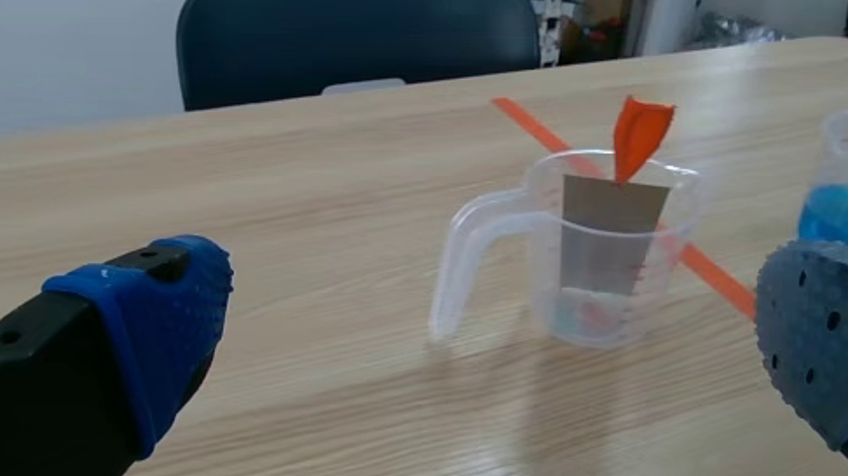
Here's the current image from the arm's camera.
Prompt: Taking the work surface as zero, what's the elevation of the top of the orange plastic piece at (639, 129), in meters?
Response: 0.169 m

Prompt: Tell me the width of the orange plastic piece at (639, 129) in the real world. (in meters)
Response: 0.017 m

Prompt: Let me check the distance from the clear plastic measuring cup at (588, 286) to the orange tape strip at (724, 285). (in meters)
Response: 0.142 m

